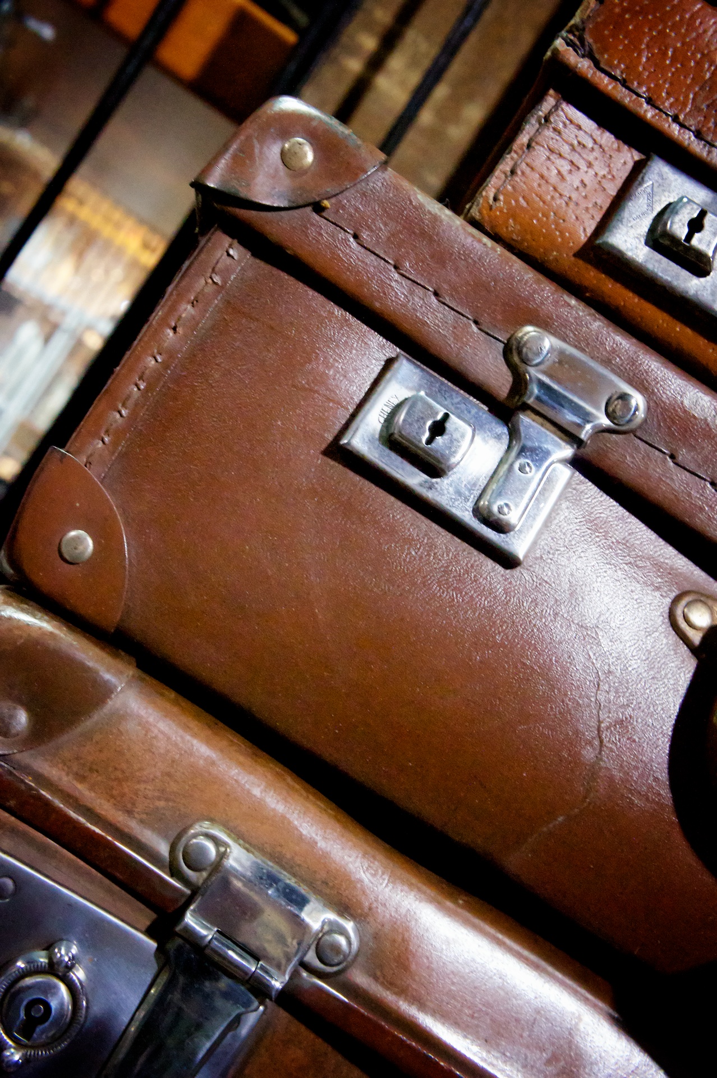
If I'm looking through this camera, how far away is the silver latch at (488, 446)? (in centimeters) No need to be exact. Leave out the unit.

20

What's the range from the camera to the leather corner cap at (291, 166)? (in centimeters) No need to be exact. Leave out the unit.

19

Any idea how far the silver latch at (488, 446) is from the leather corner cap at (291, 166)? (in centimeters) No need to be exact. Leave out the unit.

8

